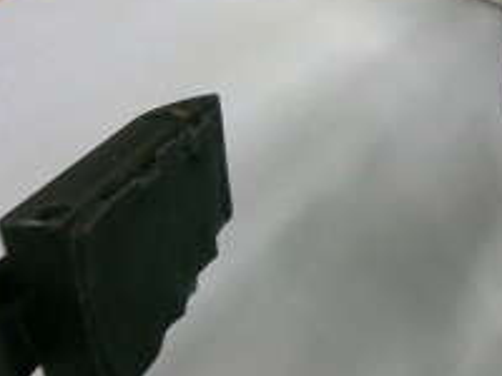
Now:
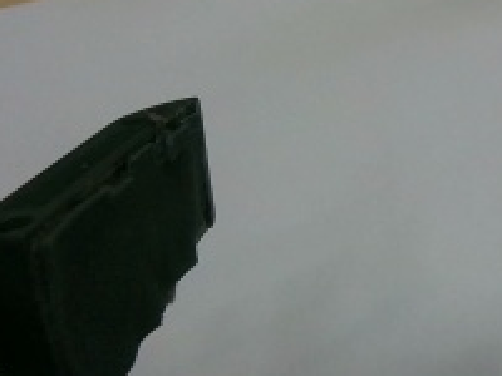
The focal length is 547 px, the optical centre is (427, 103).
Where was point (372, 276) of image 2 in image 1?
out of view
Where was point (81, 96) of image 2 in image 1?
out of view
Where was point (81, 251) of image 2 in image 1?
on the gripper
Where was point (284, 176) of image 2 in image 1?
out of view
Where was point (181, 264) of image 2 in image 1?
on the gripper
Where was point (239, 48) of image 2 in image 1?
out of view
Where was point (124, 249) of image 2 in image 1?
on the gripper
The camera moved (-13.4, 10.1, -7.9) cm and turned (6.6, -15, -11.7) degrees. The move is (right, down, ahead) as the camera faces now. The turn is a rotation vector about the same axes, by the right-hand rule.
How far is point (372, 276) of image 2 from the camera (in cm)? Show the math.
Match in image 1: out of view, so can't triangulate
Depth ≈ 18.9 cm
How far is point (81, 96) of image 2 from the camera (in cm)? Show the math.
Match in image 1: out of view, so can't triangulate
Depth ≈ 26.7 cm
